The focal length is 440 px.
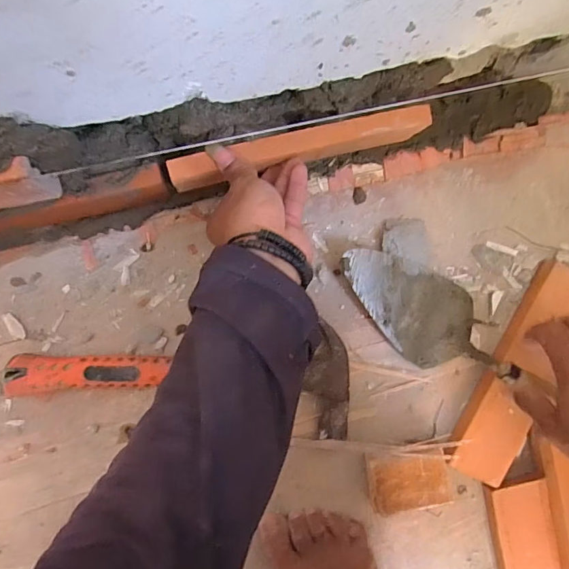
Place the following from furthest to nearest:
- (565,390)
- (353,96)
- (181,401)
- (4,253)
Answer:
(4,253) > (353,96) > (565,390) > (181,401)

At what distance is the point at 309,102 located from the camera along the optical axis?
365 mm

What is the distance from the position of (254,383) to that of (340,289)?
21.1 cm

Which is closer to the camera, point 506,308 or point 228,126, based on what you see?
point 228,126

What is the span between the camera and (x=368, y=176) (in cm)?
44.4

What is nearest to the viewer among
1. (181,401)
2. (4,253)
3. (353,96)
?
(181,401)

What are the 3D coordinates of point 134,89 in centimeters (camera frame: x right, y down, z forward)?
(-9.7, -12.7, 28.9)

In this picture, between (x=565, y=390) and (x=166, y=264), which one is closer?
(x=565, y=390)

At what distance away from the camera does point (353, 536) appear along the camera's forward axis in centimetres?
42.1

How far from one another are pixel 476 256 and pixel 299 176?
8.12 inches

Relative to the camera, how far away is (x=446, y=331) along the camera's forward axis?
17.06 inches

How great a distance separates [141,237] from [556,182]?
0.42 m

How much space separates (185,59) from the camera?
0.27 metres

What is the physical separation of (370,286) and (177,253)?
0.19 m

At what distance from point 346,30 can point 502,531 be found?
18.50 inches

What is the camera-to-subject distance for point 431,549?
1.473 feet

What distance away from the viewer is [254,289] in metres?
0.27

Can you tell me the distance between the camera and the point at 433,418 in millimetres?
449

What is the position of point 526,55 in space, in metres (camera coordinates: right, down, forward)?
(0.230, -0.217, 0.424)

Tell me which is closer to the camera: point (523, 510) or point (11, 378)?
point (11, 378)

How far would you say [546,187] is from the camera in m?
0.45

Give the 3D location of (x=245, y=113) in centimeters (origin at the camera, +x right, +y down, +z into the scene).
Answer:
(-3.2, -14.1, 36.7)

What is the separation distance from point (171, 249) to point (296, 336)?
19.3cm
